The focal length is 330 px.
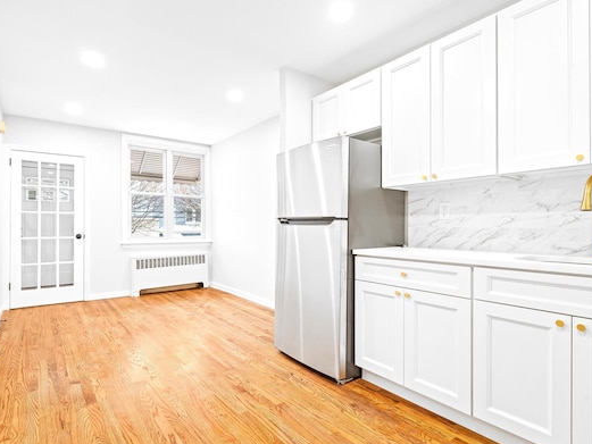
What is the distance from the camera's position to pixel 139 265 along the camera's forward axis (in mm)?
5075

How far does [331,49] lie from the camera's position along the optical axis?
2.79 meters

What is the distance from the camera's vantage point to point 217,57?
2894 mm

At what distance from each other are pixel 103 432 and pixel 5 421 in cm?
62

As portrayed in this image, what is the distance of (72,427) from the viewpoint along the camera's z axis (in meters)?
1.77

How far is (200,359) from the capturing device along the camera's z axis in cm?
272

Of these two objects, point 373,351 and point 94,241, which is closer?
point 373,351

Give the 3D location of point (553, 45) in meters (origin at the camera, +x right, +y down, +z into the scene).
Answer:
(1.32, -0.90, 1.79)

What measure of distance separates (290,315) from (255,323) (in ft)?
3.59

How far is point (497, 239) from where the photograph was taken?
2295mm

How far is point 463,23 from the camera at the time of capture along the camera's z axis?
8.11ft

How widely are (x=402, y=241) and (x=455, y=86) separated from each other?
1204mm

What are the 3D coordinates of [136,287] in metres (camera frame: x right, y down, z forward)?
(-2.48, 1.02, 5.02)

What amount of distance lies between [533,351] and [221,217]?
4.83m

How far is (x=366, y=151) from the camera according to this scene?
2524 mm

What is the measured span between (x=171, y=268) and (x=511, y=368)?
4818 mm

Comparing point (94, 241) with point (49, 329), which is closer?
point (49, 329)

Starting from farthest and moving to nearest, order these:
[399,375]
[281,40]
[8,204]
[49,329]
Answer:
[8,204]
[49,329]
[281,40]
[399,375]

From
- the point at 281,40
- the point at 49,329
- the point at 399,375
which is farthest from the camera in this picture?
the point at 49,329

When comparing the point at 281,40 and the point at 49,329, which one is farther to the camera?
the point at 49,329

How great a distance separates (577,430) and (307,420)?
123cm

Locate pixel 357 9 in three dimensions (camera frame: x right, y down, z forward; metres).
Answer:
(0.41, -1.45, 2.30)

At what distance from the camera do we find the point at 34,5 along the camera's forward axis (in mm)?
2148
